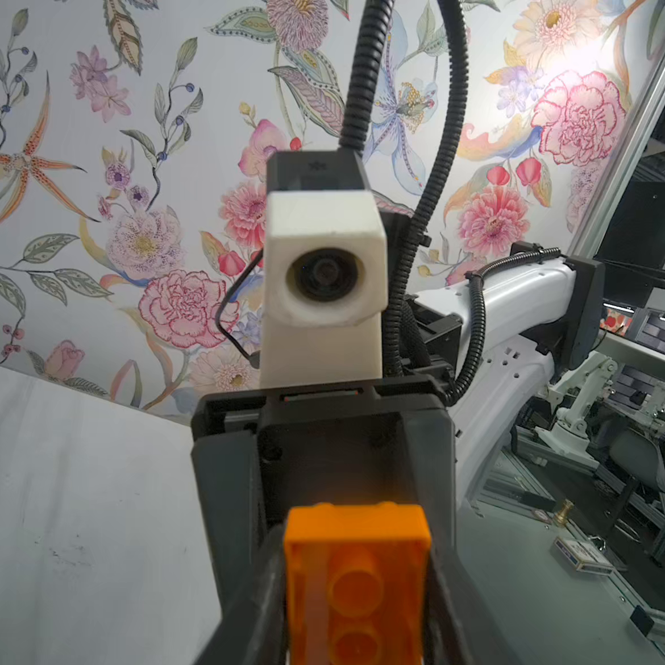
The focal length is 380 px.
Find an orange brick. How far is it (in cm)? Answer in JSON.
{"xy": [357, 590], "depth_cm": 7.5}
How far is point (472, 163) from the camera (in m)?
0.66
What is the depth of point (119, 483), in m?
0.45
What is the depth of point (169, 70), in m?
0.58
